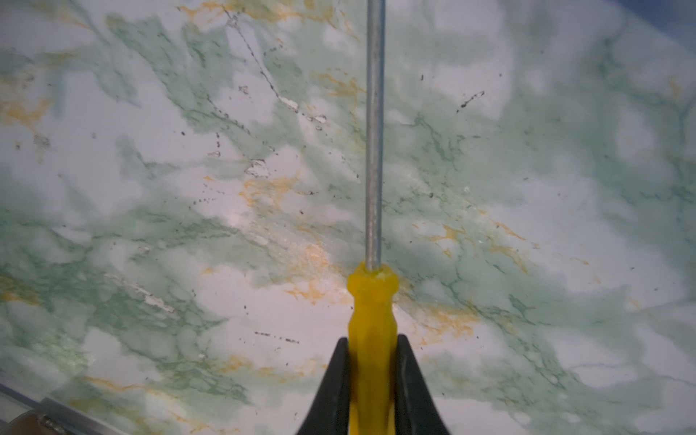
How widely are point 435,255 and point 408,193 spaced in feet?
0.117

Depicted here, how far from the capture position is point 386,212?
0.130 m

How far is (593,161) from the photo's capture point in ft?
0.394

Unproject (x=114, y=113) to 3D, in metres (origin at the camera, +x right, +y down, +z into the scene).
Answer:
(-0.131, -0.049, 0.129)

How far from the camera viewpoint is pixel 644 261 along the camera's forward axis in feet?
0.420

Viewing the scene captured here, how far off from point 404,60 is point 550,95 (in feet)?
0.233

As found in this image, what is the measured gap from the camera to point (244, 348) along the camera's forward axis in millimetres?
151

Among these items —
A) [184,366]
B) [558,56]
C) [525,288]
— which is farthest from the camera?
[184,366]

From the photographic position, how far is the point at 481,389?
0.484ft

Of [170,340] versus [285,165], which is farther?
[170,340]

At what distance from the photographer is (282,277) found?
14.1 centimetres

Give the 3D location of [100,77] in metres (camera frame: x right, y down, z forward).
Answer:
(-0.135, -0.065, 0.126)

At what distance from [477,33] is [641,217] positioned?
12.0 centimetres

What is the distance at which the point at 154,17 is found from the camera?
0.390ft

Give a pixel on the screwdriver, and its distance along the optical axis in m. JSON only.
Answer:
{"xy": [372, 301], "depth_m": 0.079}

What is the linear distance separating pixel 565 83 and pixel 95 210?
25.6 centimetres

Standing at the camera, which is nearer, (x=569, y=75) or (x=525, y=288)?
(x=569, y=75)

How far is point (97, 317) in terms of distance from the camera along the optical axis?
154mm
